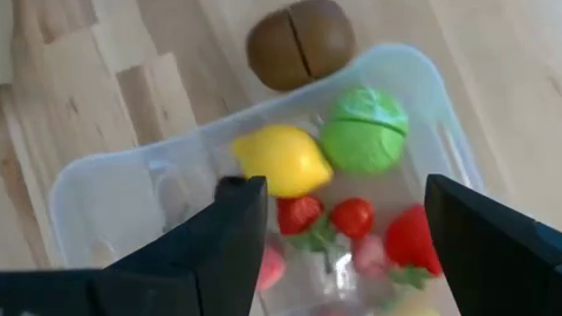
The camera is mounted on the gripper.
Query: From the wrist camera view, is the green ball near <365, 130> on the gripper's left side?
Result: no
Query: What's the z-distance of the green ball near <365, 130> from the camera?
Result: 8.3 in
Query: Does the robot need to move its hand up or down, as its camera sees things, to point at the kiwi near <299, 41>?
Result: up
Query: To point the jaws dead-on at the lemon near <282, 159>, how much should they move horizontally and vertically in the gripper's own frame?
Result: left: 1.1 in / down: 1.5 in
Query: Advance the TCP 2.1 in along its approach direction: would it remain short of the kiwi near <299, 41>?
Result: yes
